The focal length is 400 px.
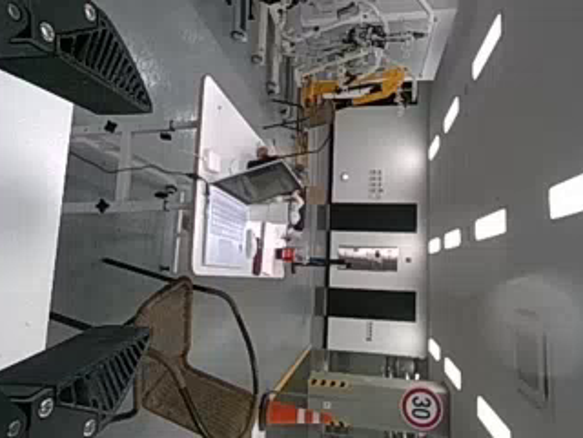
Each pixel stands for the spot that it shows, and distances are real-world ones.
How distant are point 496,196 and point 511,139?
77.9 cm

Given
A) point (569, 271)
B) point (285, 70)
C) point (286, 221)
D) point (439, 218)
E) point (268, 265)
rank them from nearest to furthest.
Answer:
point (286, 221)
point (268, 265)
point (569, 271)
point (285, 70)
point (439, 218)

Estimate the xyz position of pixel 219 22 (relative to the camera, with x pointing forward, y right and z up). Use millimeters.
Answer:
(3072, -564, 1533)

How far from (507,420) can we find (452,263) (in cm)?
320.0

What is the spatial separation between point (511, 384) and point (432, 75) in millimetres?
5792

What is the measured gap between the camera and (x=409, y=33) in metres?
3.843

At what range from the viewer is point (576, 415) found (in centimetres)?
288.9

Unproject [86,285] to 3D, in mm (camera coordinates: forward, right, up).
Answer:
(1707, -886, -287)

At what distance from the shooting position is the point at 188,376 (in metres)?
1.635

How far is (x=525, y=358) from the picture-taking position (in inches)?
147.05

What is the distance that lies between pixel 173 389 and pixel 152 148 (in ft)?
4.249

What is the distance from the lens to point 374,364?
360.03 inches

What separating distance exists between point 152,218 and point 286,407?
122.75 inches

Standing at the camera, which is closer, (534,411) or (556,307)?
(556,307)

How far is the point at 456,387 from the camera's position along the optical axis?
6.395 metres

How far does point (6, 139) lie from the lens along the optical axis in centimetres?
46.7

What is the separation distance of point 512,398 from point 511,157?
2569 mm

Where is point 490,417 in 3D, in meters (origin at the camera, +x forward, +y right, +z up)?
(4.667, 2.371, -2.355)

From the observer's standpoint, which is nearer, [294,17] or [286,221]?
[286,221]

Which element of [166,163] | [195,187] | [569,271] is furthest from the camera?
[569,271]

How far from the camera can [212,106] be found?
1.226m

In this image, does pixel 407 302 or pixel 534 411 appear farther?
pixel 407 302

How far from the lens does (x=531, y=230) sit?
3780mm
